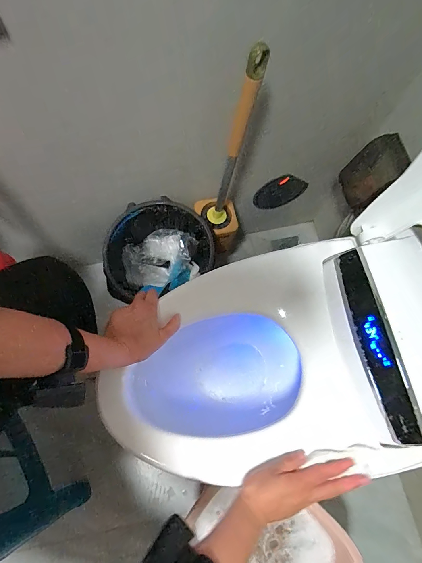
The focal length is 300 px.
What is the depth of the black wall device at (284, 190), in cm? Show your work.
Edges: (255, 207), (303, 180)
Physical span ≈ 14.8 cm
Span in the image = √((303 - 255)² + (207 - 180)²) = 55 px
Depth = focal length · physical span / span in the image = 300 · 14.8 / 55 = 80.7 cm
